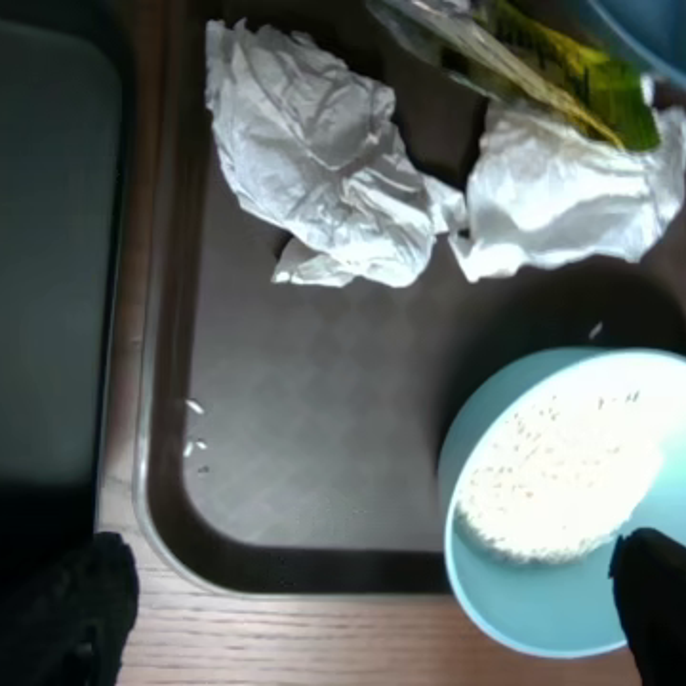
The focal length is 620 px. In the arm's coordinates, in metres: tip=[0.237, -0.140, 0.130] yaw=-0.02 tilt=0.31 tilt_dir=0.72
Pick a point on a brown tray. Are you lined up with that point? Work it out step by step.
Brown tray: pixel (330, 374)
Going straight down, the gripper lands at: (281, 344)
Gap right in the image: about 0.018 m
Gap up in the image: about -0.012 m
Image right, in the arm's axes = (cos(yaw), sin(yaw)) = (cos(-0.02), sin(-0.02)) = (1.000, -0.020)
Image up, in the arm's axes = (-sin(yaw), cos(yaw)) = (0.020, 1.000)
Move = gap right * image right + gap up * image up = 0.018 * (1.000, -0.020) + (-0.012) * (0.020, 1.000) = (0.018, -0.012) m
Goal = tip + move = (0.237, -0.140) + (0.018, -0.012) = (0.255, -0.152) m
Distance to move = sqrt(0.018^2 + (-0.012)^2) = 0.022 m
Lined up (within 0.02 m)? 0.022 >= 0.02, so no
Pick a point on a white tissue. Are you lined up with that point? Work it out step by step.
White tissue: pixel (321, 174)
Going straight down, the gripper lands at: (281, 344)
Gap right in the image: about 0.011 m
Gap up in the image: about 0.060 m
Image right, in the arm's axes = (cos(yaw), sin(yaw)) = (cos(-0.02), sin(-0.02)) = (1.000, -0.020)
Image up, in the arm's axes = (-sin(yaw), cos(yaw)) = (0.020, 1.000)
Move = gap right * image right + gap up * image up = 0.011 * (1.000, -0.020) + 0.060 * (0.020, 1.000) = (0.012, 0.060) m
Goal = tip + move = (0.237, -0.140) + (0.012, 0.060) = (0.249, -0.080) m
Distance to move = sqrt(0.012^2 + 0.060^2) = 0.061 m
Lined up (within 0.02 m)? 0.061 >= 0.02, so no
